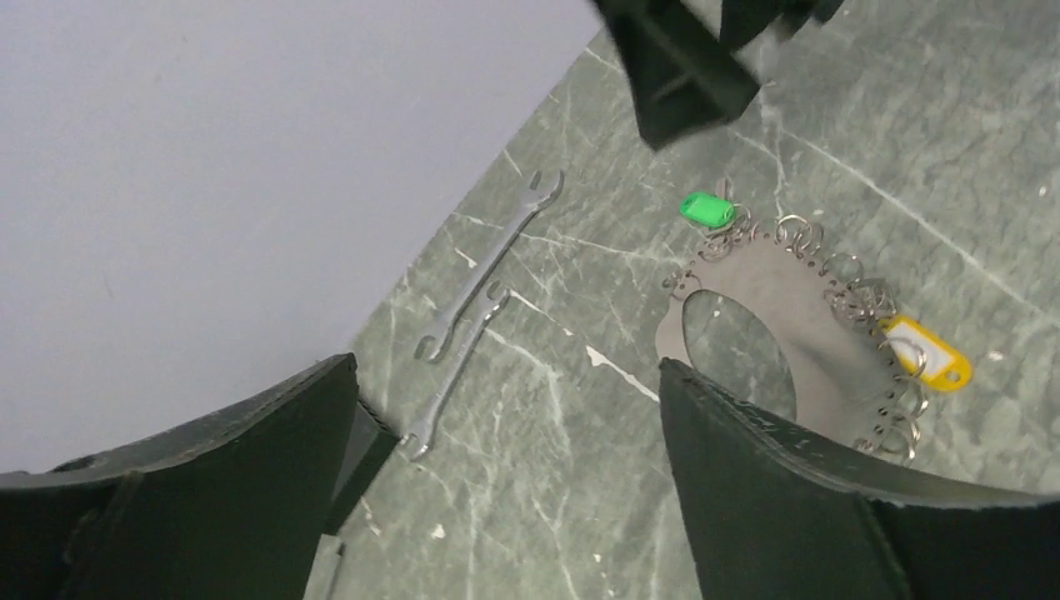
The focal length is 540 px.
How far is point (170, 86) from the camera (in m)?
0.433
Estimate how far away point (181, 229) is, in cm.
47.9
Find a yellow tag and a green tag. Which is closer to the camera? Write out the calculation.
Yellow tag: pixel (918, 346), depth ~ 28.1 cm
Green tag: pixel (708, 209), depth ~ 40.2 cm
Compare the depths: 28.1 < 40.2
Answer: yellow tag
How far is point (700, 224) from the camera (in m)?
0.405
